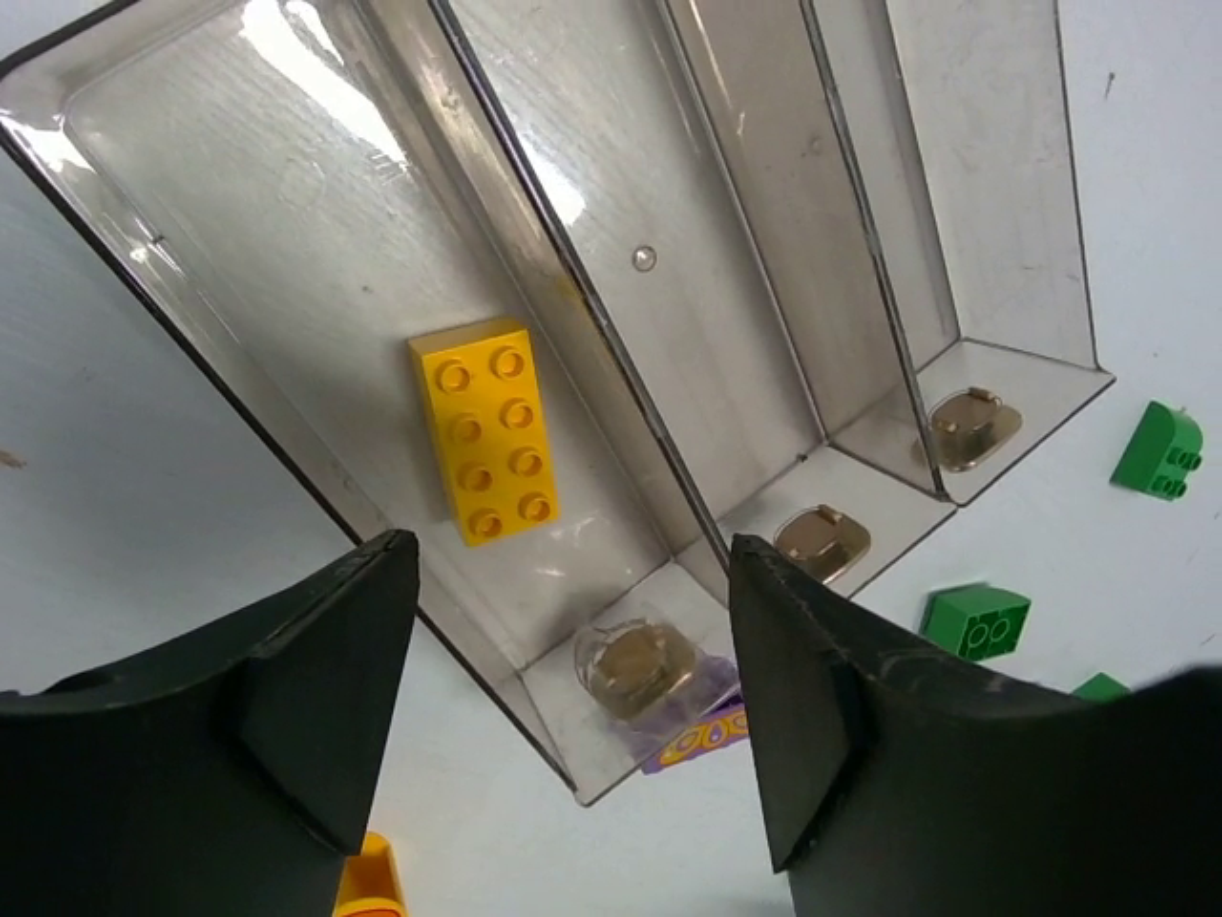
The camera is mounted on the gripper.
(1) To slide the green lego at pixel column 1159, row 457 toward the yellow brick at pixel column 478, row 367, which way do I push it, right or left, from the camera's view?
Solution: left
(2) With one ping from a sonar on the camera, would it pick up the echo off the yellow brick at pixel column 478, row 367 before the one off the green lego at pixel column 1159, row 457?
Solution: yes
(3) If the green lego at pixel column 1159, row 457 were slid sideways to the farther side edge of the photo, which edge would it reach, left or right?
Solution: left
